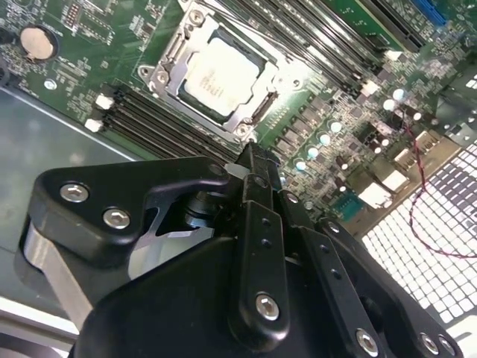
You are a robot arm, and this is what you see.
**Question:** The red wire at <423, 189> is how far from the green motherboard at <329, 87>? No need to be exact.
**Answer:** It comes to 4 in.

